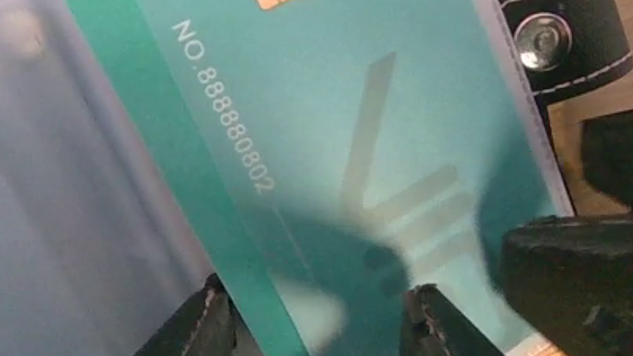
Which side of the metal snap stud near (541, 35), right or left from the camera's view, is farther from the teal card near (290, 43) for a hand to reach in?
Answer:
right
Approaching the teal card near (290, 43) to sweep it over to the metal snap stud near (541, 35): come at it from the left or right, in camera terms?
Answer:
left
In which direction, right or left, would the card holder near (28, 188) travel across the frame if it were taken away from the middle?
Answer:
left
